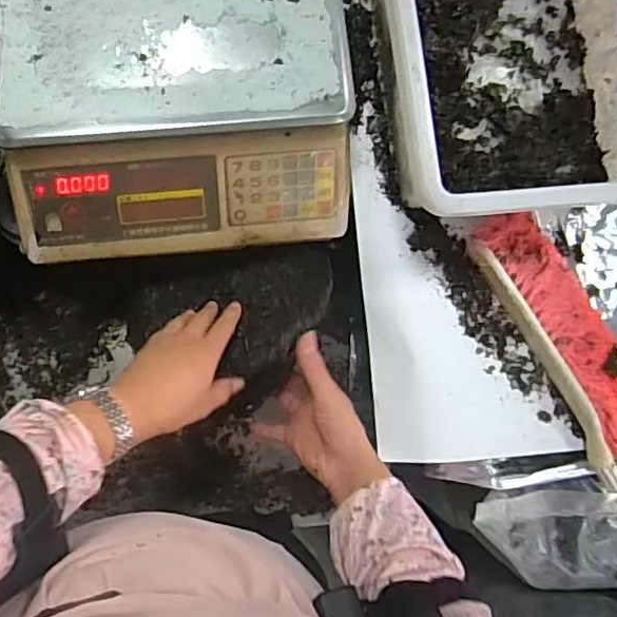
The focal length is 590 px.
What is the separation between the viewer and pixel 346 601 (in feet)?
1.594

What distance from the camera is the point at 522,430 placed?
65.3 centimetres

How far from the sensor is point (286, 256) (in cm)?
63.8

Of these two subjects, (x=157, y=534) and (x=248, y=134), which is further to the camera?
(x=248, y=134)

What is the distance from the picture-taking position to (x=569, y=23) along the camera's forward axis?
676 millimetres

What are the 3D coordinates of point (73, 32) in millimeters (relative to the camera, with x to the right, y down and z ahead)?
(-214, -251, 492)

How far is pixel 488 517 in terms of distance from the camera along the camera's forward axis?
64.4 cm

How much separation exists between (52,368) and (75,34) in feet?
1.403

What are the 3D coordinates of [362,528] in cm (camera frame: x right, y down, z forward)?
(4.1, 17.8, 51.8)

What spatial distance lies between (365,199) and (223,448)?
1.221ft

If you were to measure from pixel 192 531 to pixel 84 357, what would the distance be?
355 millimetres

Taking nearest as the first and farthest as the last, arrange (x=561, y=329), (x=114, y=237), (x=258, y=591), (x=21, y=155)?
(x=258, y=591), (x=21, y=155), (x=114, y=237), (x=561, y=329)

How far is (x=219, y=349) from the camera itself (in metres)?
0.532

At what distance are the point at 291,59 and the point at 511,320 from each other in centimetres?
35.1

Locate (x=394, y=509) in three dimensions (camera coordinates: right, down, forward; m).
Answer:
(0.068, 0.163, 0.521)

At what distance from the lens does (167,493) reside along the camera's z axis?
765 mm

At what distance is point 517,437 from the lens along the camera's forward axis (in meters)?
0.651

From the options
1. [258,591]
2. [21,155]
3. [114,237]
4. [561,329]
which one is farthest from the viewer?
[561,329]

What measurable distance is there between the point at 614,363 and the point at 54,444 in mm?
522

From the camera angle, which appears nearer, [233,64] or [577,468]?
[233,64]

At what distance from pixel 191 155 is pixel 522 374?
40.9 centimetres

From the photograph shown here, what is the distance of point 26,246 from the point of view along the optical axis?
1.816ft

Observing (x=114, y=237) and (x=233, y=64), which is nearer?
(x=233, y=64)
